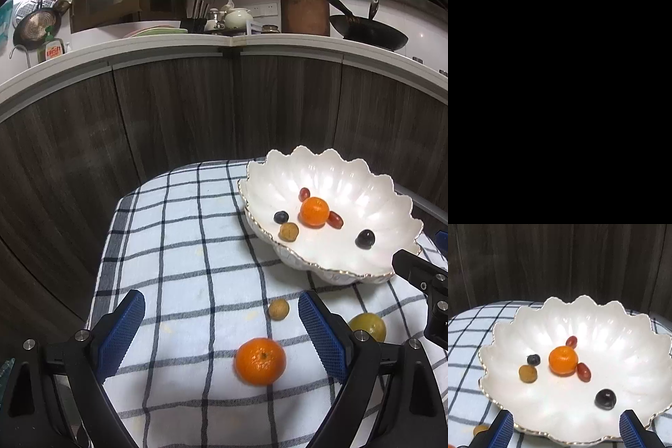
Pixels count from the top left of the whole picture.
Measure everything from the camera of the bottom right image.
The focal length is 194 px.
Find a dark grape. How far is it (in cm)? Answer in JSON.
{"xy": [605, 399], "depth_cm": 24.7}
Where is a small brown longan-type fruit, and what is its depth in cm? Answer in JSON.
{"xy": [527, 373], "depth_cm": 27.8}
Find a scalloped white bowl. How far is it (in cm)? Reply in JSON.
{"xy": [657, 344], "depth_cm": 28.9}
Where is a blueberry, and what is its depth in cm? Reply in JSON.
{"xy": [533, 359], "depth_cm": 31.1}
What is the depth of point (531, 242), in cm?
58.5
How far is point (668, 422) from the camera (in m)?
0.240
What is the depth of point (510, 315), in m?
0.437
